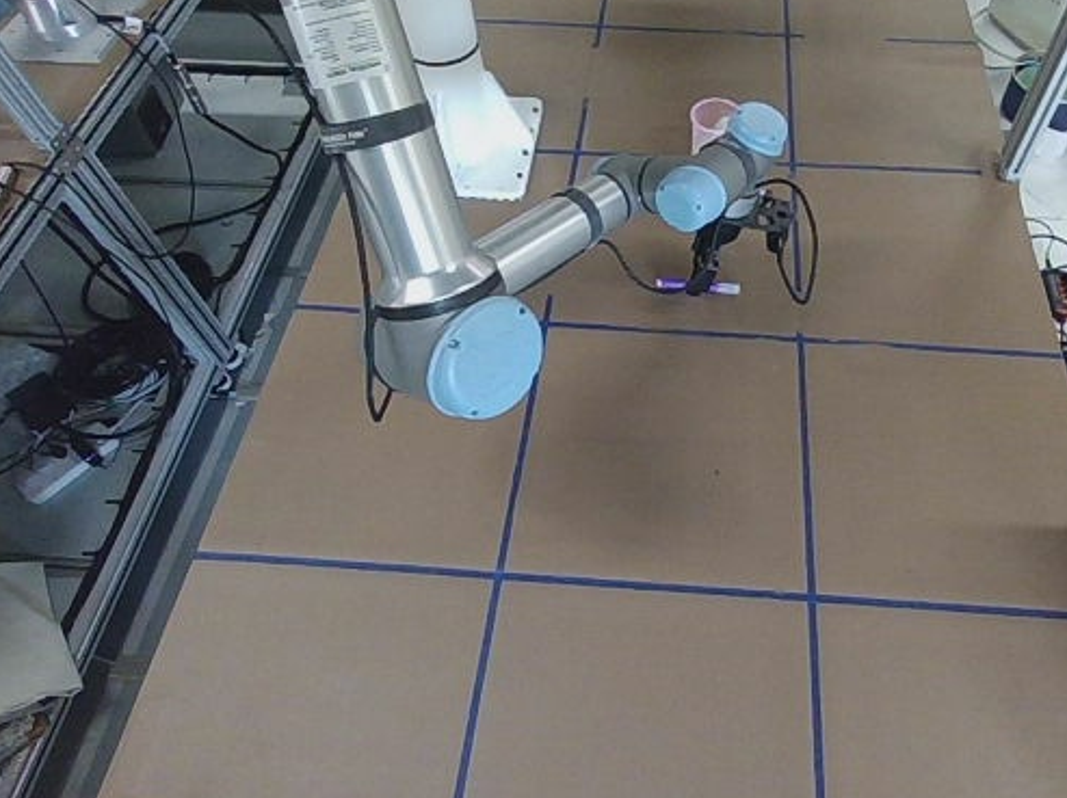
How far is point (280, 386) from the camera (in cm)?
118.7
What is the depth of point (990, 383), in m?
1.193
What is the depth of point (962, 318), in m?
1.264
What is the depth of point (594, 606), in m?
1.001
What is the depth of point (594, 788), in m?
0.888
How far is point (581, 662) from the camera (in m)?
0.962
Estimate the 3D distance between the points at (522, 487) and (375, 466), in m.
0.212
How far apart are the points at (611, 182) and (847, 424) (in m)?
0.482
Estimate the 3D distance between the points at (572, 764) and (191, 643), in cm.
49.1
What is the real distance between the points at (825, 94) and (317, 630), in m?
1.292
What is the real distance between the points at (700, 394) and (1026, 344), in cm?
51.5
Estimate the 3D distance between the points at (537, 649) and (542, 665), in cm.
2.0
